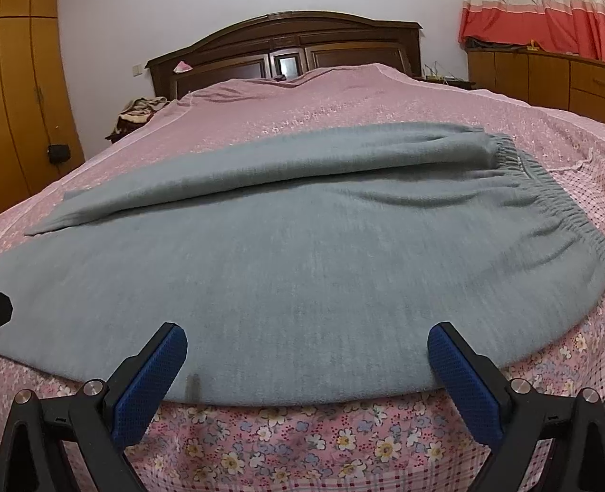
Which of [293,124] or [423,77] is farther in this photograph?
[423,77]

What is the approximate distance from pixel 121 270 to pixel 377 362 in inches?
7.22

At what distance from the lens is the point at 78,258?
209mm

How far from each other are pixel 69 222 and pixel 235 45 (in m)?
2.236

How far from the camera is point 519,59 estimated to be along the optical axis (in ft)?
4.355

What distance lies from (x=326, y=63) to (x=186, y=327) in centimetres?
230.9

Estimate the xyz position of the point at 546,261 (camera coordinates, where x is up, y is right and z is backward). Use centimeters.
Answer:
(-1.0, 14.6, -12.9)

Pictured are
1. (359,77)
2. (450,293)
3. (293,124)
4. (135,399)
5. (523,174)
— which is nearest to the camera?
(135,399)

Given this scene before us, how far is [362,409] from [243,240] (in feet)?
0.423

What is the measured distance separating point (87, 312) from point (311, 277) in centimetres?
15.4

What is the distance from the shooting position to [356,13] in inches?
70.12

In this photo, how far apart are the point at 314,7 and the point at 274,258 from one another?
2.474 meters

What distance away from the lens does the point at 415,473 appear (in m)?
0.081

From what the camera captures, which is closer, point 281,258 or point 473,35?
point 281,258

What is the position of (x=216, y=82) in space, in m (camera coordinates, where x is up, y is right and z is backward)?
(1.274, -0.678, -1.958)

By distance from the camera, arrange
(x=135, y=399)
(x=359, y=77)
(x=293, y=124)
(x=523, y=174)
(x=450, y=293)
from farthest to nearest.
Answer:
1. (x=359, y=77)
2. (x=293, y=124)
3. (x=523, y=174)
4. (x=450, y=293)
5. (x=135, y=399)

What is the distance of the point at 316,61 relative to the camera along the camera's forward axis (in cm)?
191.9

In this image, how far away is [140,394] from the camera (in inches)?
2.82

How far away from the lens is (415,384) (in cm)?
10.3

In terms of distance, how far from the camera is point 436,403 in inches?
3.95

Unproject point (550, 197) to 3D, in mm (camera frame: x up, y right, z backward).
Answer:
(36, 191, -162)

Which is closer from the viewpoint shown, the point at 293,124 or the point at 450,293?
the point at 450,293

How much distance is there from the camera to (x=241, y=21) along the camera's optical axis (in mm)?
1781
